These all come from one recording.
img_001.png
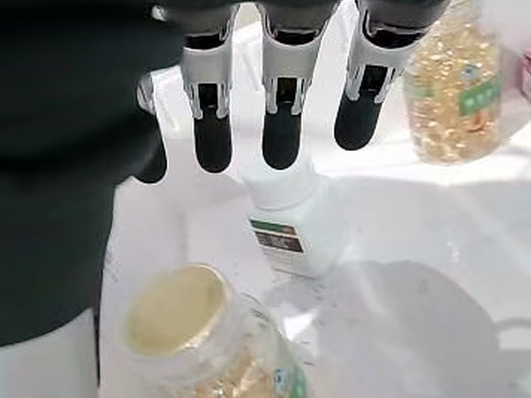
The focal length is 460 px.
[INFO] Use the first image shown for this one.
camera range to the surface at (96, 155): 5.8 centimetres.
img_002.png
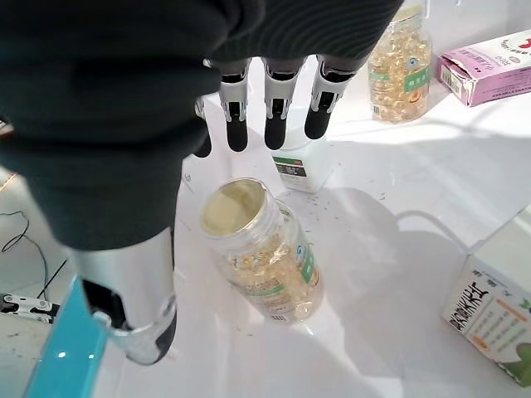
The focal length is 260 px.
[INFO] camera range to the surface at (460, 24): 26.3 centimetres.
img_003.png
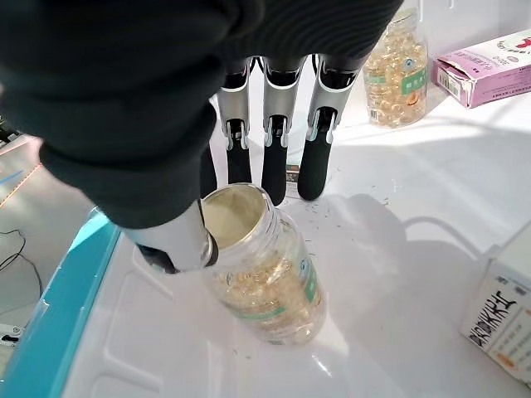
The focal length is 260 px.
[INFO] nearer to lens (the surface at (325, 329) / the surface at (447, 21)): The surface at (325, 329).
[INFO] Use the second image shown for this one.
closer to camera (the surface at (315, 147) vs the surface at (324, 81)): The surface at (324, 81).
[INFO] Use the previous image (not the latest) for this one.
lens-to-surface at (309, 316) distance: 16.8 centimetres.
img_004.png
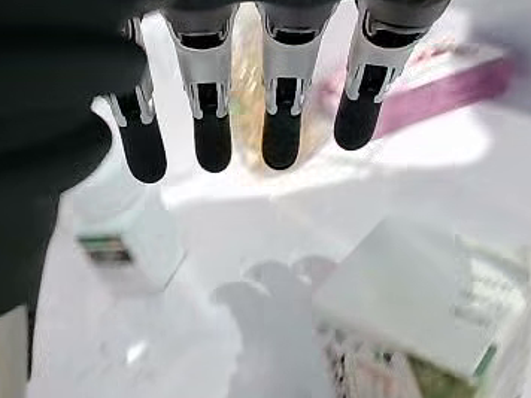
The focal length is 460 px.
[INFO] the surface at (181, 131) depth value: 34.7 centimetres.
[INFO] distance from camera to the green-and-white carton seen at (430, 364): 9.3 centimetres.
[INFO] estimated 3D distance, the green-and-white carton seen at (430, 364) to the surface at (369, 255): 3.2 centimetres.
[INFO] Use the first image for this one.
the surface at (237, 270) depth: 28.4 centimetres.
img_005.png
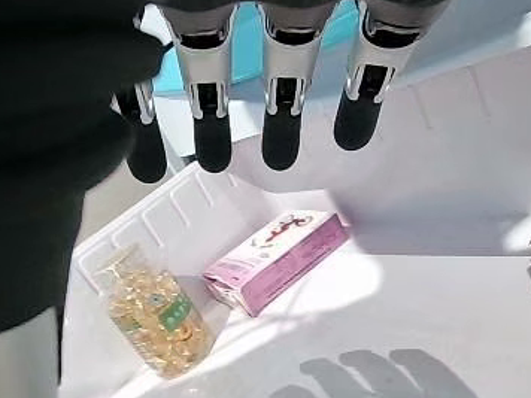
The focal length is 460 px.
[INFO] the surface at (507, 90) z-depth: 23.7 centimetres.
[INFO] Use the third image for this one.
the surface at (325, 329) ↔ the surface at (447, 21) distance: 32.0 centimetres.
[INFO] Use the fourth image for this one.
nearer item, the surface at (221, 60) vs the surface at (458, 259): The surface at (458, 259).
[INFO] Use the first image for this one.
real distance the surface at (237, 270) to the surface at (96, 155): 23.2 centimetres.
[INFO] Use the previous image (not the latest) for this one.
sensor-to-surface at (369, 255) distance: 11.8 centimetres.
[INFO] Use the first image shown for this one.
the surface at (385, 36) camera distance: 12.9 centimetres.
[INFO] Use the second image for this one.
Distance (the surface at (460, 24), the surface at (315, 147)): 21.5 centimetres.
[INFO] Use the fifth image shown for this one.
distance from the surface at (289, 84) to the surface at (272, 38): 1.5 centimetres.
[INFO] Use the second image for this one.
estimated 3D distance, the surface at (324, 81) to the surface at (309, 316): 14.1 centimetres.
